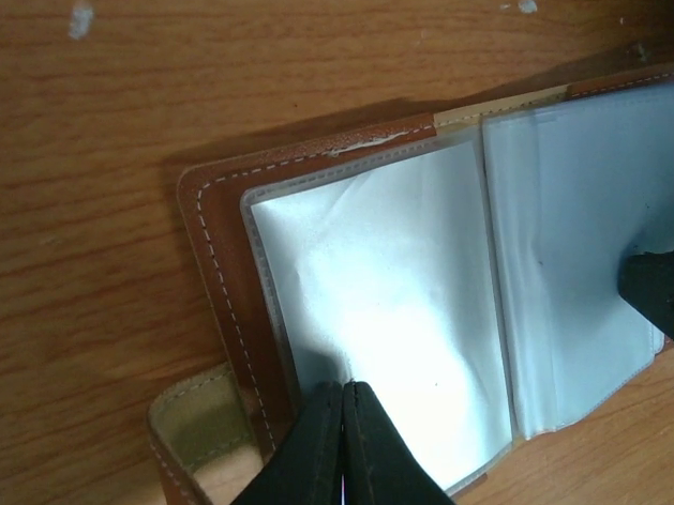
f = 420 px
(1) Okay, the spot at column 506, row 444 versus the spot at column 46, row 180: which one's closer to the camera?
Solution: The spot at column 46, row 180
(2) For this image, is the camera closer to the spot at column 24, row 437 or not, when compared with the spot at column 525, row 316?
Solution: Yes
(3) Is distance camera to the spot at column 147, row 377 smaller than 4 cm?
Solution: No
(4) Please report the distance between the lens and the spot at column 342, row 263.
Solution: 9.3 cm
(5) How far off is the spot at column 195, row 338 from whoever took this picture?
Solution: 8.8 cm
